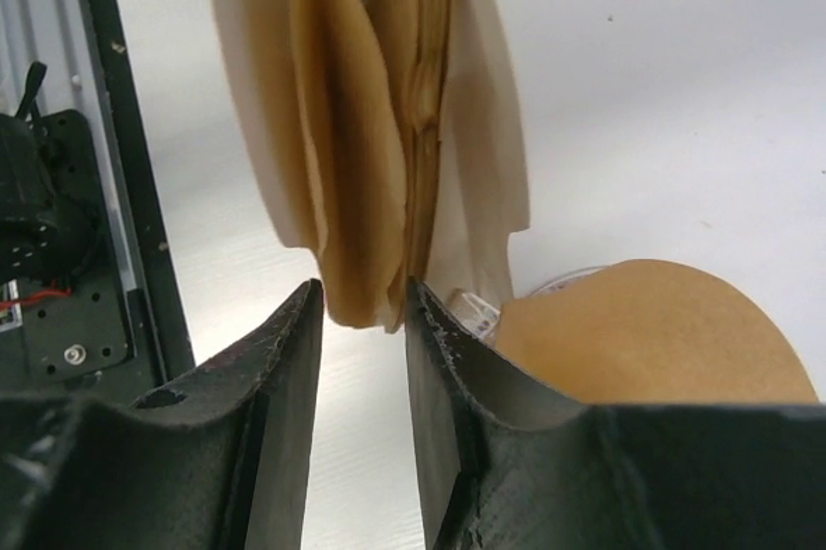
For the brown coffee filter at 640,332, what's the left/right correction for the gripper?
Right 8.4 cm.
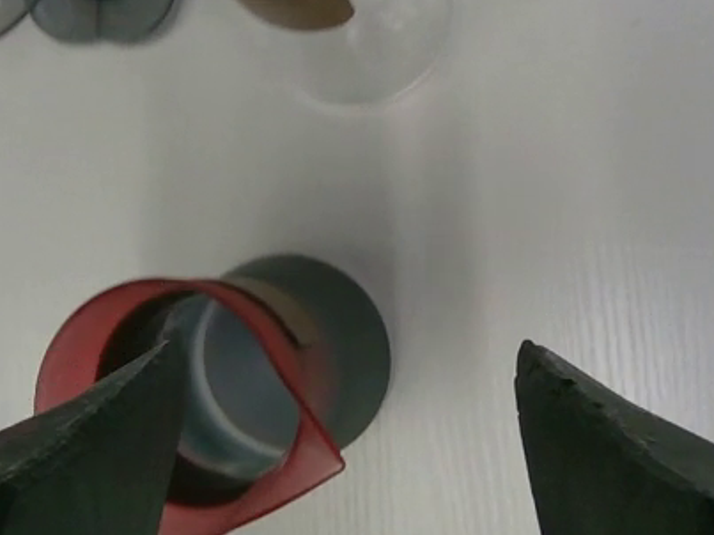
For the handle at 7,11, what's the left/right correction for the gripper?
Left 16.9 cm.
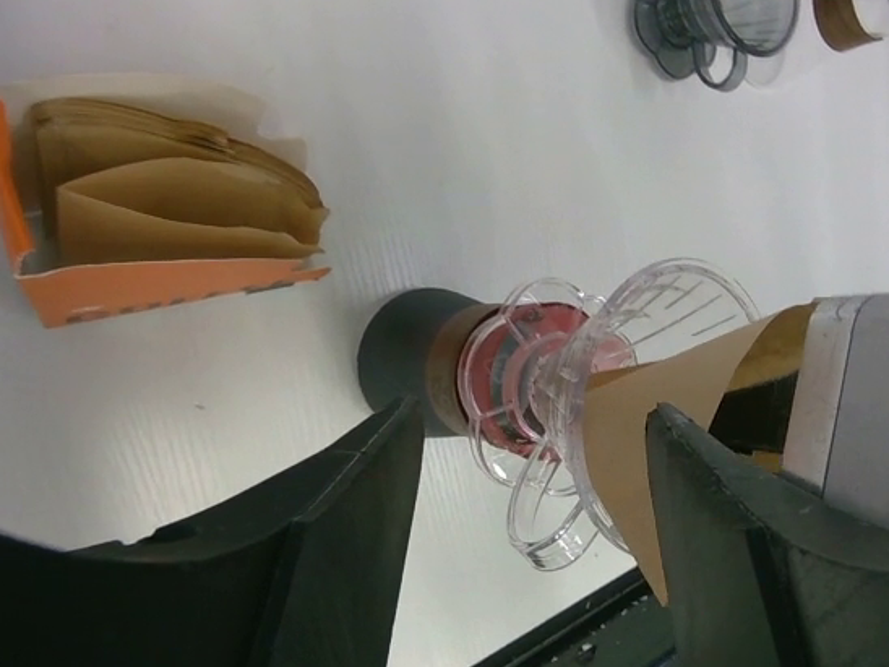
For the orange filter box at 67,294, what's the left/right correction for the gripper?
Left 16.0 cm.
